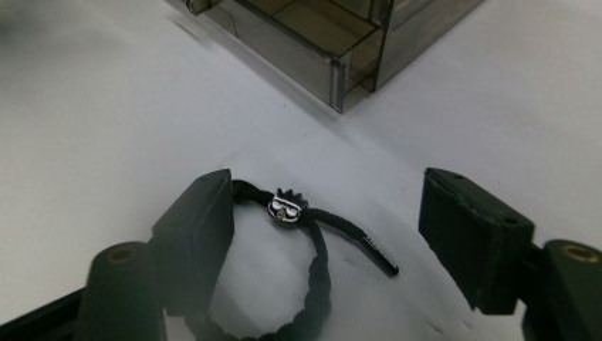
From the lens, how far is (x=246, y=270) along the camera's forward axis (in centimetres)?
11.9

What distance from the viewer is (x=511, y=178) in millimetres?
129

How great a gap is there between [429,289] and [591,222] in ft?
0.23

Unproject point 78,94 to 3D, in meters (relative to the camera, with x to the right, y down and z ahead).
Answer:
(-0.123, -0.042, 0.169)

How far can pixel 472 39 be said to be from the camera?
0.17m

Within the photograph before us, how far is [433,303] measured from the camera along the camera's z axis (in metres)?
0.11

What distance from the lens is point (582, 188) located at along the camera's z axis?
0.409 ft

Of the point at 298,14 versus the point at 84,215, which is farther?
the point at 298,14

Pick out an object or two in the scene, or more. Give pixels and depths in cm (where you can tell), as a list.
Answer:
- smoky transparent plastic organiser box (341, 49)
- small dark cartoon-face charm (287, 206): 12.3 cm
- white table (92, 128): 15.7 cm

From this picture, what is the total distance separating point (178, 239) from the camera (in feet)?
0.21

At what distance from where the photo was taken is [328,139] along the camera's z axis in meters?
0.14

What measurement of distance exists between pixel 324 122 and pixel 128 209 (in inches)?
3.81

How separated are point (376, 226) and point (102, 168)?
0.422 feet

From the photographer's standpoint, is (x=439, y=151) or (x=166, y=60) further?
(x=166, y=60)

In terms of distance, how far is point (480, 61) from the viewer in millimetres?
159

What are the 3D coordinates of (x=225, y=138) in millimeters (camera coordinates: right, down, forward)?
(-36, -15, 148)

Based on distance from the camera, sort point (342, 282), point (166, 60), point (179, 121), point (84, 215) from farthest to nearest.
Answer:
point (166, 60) → point (179, 121) → point (84, 215) → point (342, 282)

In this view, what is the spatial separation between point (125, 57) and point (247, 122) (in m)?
0.09
